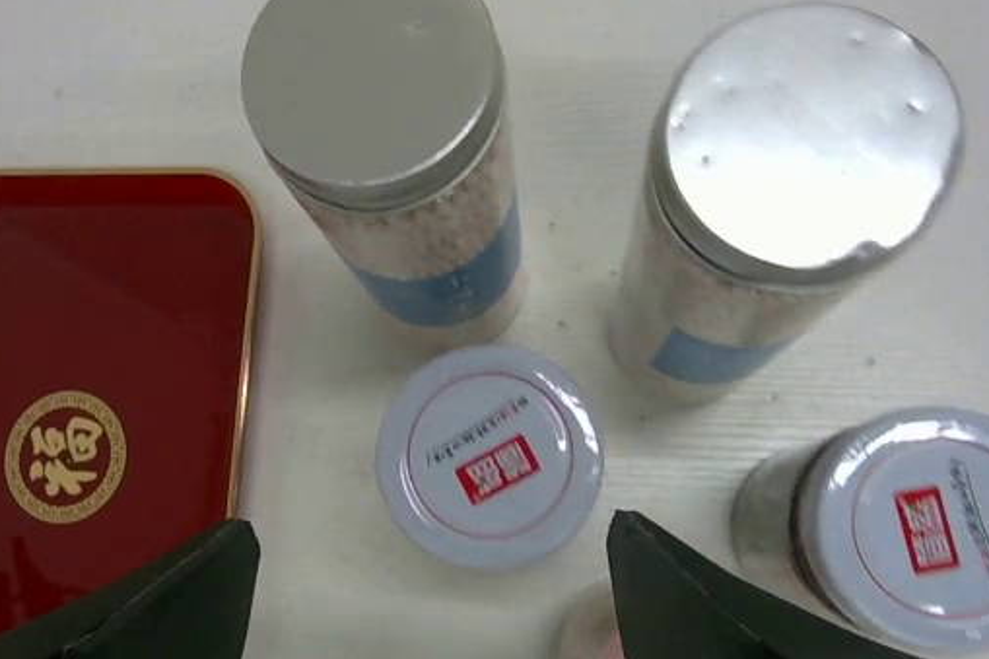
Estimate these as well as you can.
> Across, is the silver cap at pixel (809,135) bigger than 0.09 m?
1. Yes
2. No
2.
> Say which is nearer to the lens: the silver cap at pixel (809,135) or the red tray.
1. the silver cap
2. the red tray
1.
